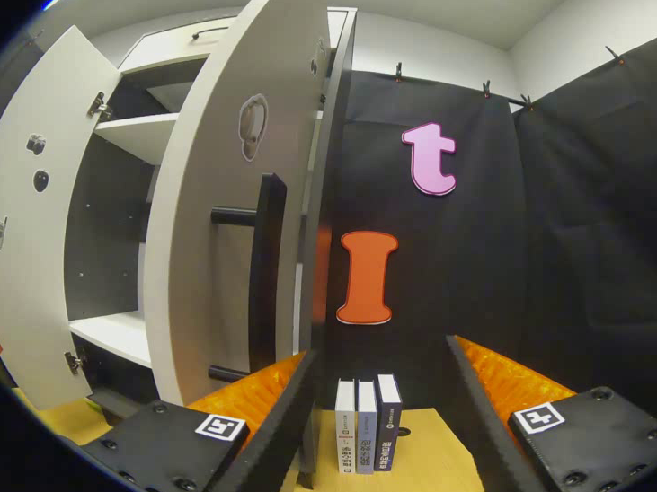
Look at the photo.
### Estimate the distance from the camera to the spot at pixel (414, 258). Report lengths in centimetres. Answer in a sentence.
The camera sees the spot at pixel (414, 258) at a depth of 79.9 cm.

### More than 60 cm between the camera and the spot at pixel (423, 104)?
Yes.

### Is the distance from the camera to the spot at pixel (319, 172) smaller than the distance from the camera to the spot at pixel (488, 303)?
Yes.

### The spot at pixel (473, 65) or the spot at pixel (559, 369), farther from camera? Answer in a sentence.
In this photo, of the spot at pixel (473, 65) and the spot at pixel (559, 369), the more distant one is the spot at pixel (473, 65).

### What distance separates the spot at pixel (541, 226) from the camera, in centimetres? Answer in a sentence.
The spot at pixel (541, 226) lies at roughly 75.2 cm from the camera.

